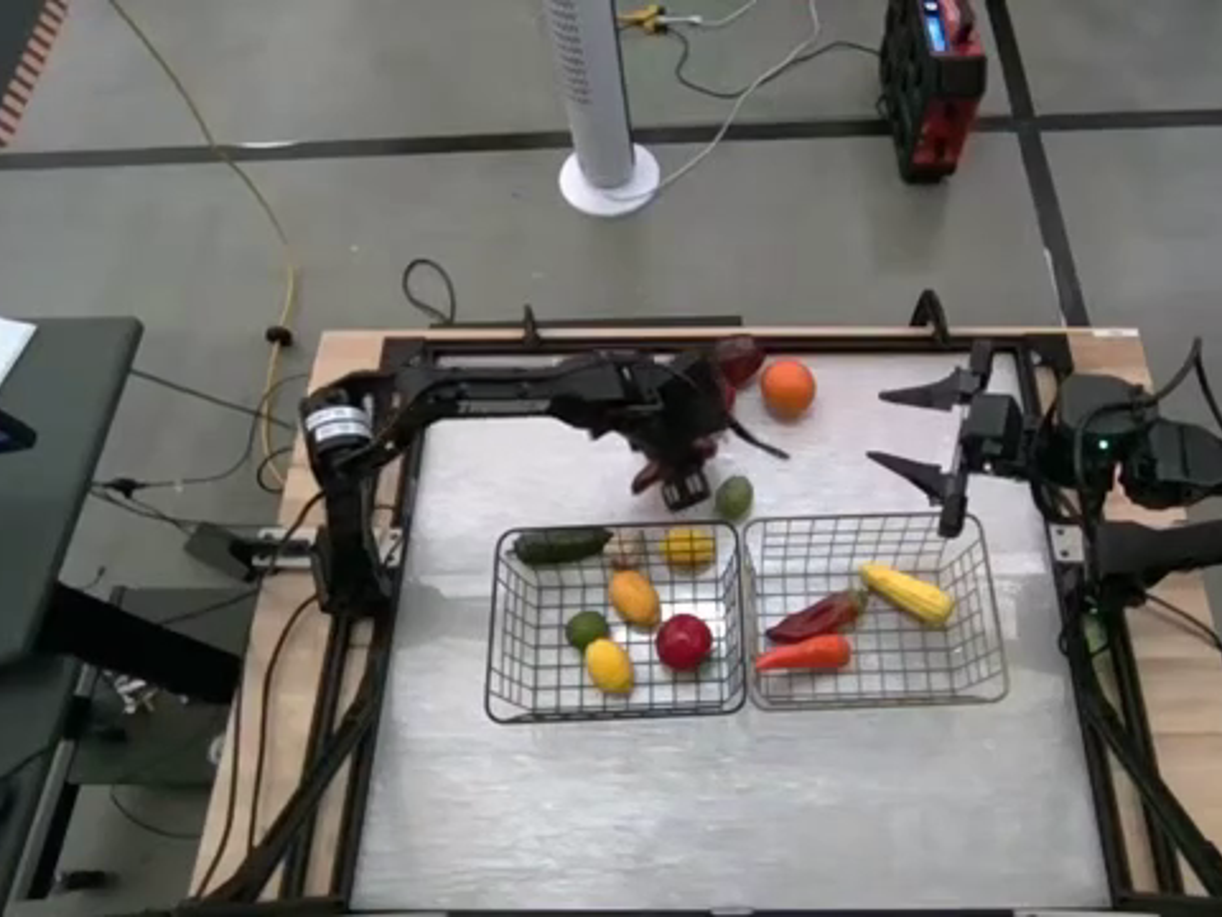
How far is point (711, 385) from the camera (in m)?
0.862
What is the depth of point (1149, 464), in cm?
69.7
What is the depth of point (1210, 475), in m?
0.691
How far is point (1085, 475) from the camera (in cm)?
70.8
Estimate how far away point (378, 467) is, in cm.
72.2
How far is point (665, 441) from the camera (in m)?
0.936
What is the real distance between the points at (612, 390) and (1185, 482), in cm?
52.3
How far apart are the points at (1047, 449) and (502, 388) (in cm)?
49.5
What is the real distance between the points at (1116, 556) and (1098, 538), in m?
0.029
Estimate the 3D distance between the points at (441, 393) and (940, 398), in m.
0.460
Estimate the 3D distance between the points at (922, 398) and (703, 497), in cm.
29.2
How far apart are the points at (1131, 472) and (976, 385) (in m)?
0.150
